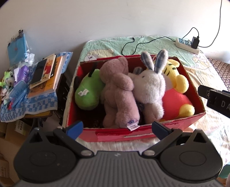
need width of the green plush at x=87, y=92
Maybe 5.2 cm.
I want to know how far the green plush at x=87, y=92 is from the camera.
Somewhere near 21.1 cm.
